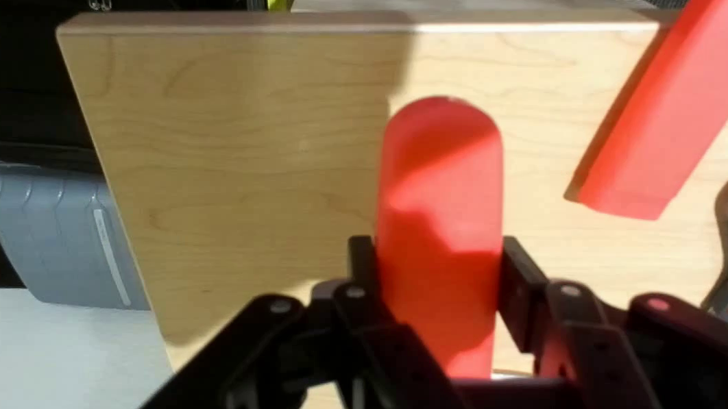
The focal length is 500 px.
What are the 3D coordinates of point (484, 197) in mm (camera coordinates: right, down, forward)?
(36, -2, 153)

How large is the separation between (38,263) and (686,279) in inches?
44.33

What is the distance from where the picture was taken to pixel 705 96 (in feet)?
0.68

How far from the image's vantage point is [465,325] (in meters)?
0.16

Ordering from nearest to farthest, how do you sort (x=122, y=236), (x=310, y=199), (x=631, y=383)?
1. (x=631, y=383)
2. (x=310, y=199)
3. (x=122, y=236)

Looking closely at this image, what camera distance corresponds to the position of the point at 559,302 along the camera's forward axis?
0.406 feet

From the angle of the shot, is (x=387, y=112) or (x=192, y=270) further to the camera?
(x=192, y=270)

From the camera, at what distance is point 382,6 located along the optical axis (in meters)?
0.49

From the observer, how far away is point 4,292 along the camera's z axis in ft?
3.86

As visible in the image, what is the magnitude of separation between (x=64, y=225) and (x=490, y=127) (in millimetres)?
1011

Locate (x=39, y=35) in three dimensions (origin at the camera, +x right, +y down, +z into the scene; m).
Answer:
(-0.469, -0.244, 0.717)

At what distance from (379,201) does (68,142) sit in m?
0.83

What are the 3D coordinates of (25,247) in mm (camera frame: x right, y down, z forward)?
(-685, 87, 989)

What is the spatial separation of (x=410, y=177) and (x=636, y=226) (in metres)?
0.17

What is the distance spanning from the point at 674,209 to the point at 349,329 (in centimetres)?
22.4

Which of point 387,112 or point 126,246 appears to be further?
point 126,246

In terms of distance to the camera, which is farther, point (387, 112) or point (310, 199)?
point (310, 199)

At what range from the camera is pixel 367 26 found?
0.678ft

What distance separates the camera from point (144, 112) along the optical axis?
223mm

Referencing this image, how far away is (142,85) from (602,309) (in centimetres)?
19.5

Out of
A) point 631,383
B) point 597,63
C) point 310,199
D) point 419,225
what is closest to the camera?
point 631,383

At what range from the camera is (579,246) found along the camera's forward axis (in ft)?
0.90

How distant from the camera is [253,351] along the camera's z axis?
100mm
